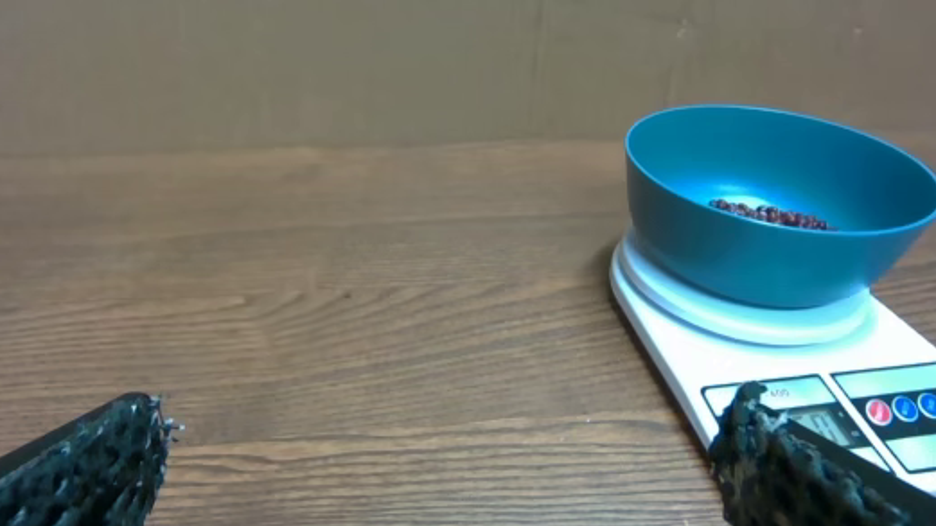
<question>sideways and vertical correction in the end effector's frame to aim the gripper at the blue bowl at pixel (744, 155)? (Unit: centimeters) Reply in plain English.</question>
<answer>Move 20.9 centimetres to the right and 6.8 centimetres down.</answer>
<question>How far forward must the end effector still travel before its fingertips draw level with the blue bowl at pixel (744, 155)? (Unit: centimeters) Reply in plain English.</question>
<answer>Close to 32.1 centimetres.</answer>
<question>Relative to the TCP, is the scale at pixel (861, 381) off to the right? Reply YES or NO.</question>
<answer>YES</answer>
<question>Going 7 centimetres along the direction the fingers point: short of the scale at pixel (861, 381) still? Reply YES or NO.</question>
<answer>YES</answer>
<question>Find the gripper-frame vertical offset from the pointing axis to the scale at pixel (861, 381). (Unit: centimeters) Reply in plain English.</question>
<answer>The up/down offset of the scale at pixel (861, 381) from the tool axis, in the gripper's own frame, is 13.2 centimetres down.</answer>
